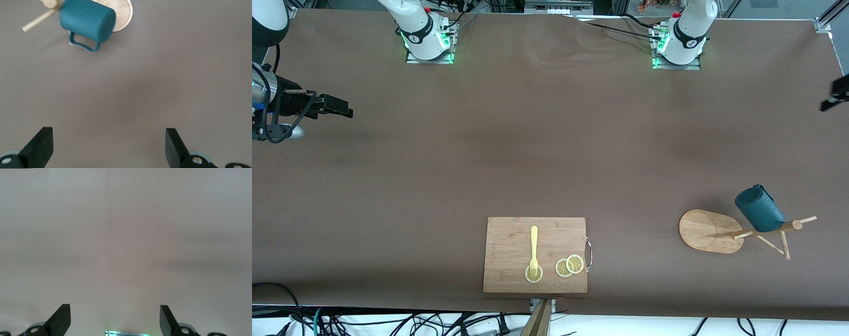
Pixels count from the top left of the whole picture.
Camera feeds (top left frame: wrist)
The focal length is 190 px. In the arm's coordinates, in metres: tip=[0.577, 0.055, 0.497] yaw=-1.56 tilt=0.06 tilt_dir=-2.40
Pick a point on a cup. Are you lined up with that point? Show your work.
Cup: pixel (86, 18)
Going straight down, the gripper lands at: (113, 57)
Gap right in the picture ≈ -0.049 m
Gap up in the picture ≈ 0.115 m
Picture right, in the arm's axes = (cos(yaw), sin(yaw)) = (cos(-1.56), sin(-1.56)) = (0.011, -1.000)
Picture up, in the arm's axes = (-sin(yaw), cos(yaw)) = (1.000, 0.011)
Move = gap right × picture right + gap up × picture up = -0.049 × (0.011, -1.000) + 0.115 × (1.000, 0.011) = (0.114, 0.050) m
New position = tip + move = (0.577, 0.055) + (0.114, 0.050) = (0.691, 0.105) m
Length of the move = √(0.114² + 0.050²) = 0.124 m
Lined up (within 0.02 m)? 0.124 ≥ 0.02, so no
